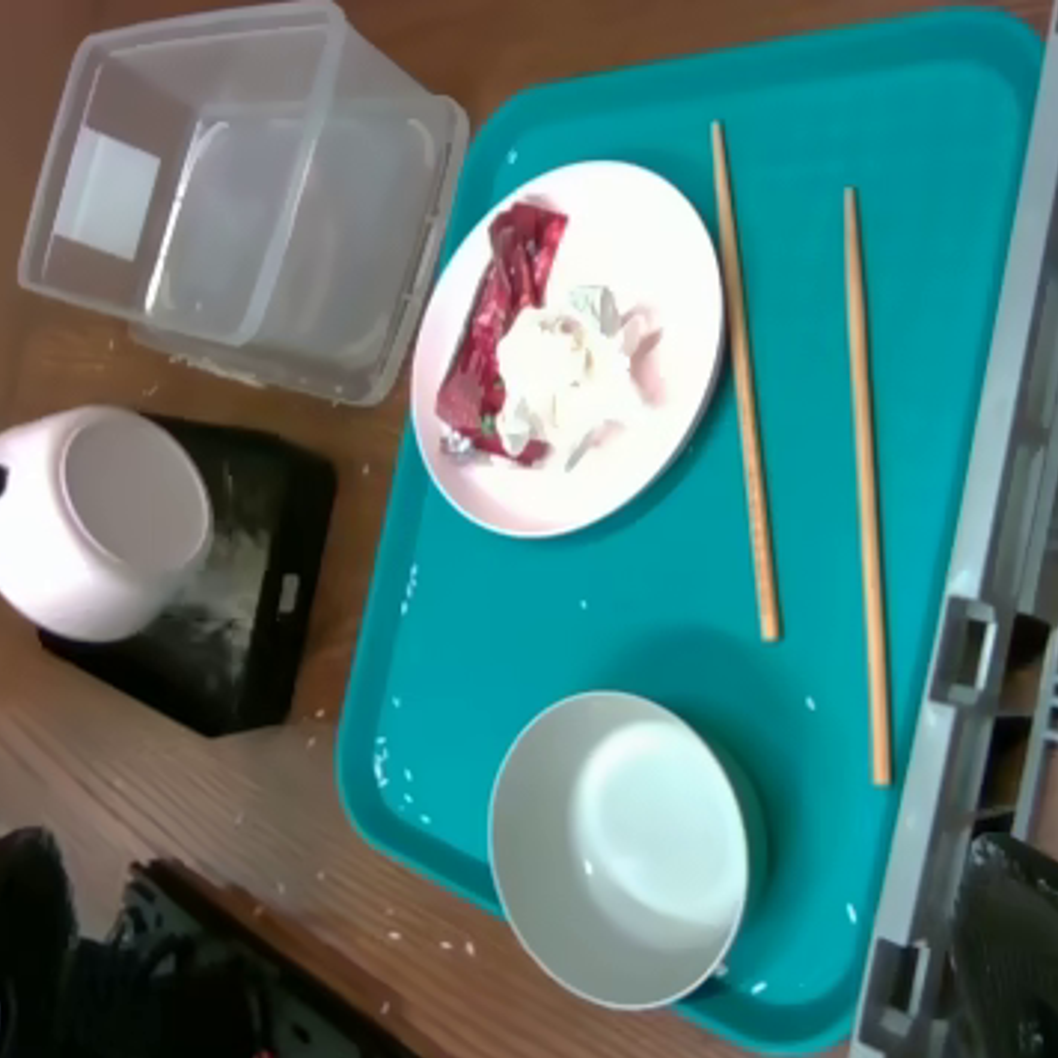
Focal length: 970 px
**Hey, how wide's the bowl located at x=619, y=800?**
For the bowl located at x=619, y=800, the width is 10.8 cm.

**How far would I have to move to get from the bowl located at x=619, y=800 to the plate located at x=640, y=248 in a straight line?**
Going straight from the bowl located at x=619, y=800 to the plate located at x=640, y=248 covers 25.5 cm.

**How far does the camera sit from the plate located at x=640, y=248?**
From the lens, the plate located at x=640, y=248 is about 45.8 cm away.

